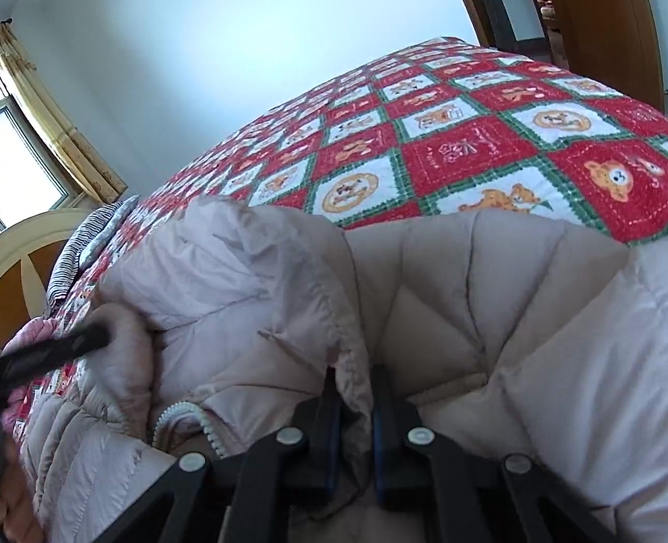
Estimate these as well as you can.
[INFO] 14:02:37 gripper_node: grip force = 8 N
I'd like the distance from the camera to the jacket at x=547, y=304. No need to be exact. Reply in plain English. 0.09 m or so.
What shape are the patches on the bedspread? Squares or diamonds
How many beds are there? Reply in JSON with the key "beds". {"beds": 1}
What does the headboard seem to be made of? The headboard seems to be made of wood.
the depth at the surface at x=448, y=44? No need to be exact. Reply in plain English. Around 0.63 m.
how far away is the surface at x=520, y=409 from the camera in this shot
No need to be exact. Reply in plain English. 0.07 m, roughly.
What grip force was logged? 8 N
